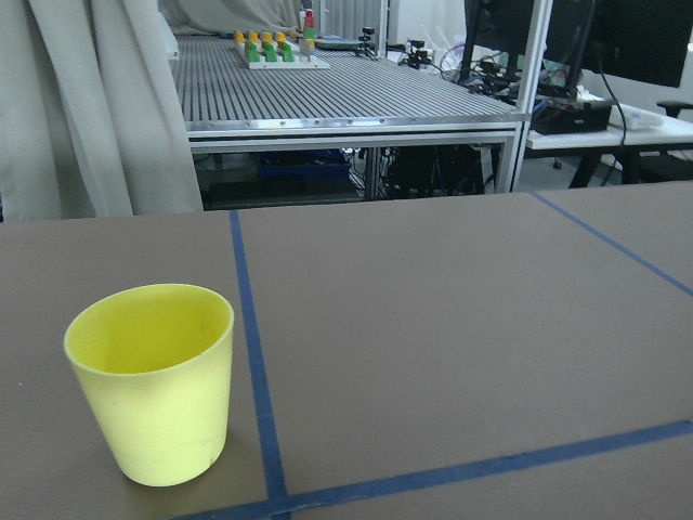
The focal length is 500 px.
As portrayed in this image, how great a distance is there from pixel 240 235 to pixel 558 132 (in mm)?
1173

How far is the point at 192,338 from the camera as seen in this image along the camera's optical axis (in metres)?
0.290

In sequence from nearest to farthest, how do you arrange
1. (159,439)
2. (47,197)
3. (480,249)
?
1. (159,439)
2. (480,249)
3. (47,197)

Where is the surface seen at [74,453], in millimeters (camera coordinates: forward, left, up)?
(283, 154, -107)

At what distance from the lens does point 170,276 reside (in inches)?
18.15

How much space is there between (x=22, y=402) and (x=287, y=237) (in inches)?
11.38

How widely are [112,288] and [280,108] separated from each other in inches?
35.38

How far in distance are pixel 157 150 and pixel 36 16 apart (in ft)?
0.986

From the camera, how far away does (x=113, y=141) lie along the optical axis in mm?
998

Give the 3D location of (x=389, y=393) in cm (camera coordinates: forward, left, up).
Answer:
(33.3, -2.8, -8.7)

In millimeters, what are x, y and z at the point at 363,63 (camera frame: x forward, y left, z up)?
(2071, -67, 820)

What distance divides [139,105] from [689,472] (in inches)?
40.89

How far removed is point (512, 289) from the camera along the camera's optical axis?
18.07 inches

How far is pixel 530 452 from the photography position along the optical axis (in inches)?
11.55

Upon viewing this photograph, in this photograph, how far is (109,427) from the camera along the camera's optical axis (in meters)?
0.239

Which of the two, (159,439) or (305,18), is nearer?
(159,439)

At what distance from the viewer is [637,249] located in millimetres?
539

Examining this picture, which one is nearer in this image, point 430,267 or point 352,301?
point 352,301

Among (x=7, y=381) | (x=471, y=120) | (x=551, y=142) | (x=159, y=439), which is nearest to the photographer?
(x=159, y=439)

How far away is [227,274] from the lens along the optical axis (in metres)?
0.467

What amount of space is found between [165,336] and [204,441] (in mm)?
66

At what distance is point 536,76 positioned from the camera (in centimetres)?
125.8

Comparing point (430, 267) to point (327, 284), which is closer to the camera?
point (327, 284)
